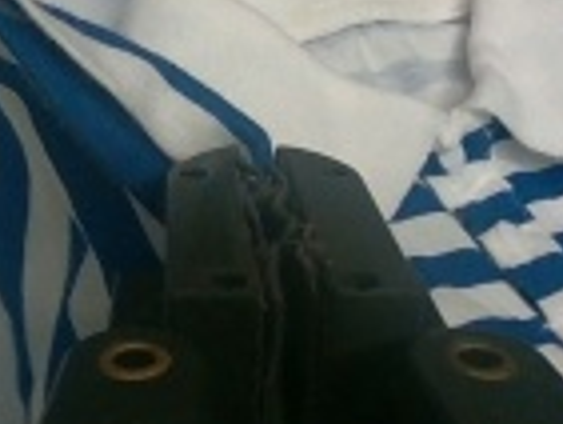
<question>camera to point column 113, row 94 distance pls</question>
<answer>118 mm</answer>
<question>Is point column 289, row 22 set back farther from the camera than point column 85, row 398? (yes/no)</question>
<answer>yes</answer>
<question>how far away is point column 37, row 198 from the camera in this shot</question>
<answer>129 mm</answer>
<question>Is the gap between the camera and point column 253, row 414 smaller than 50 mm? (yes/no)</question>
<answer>no</answer>
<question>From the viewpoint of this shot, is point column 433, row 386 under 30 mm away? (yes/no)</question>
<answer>no</answer>
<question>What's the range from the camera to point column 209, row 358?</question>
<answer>80 mm</answer>
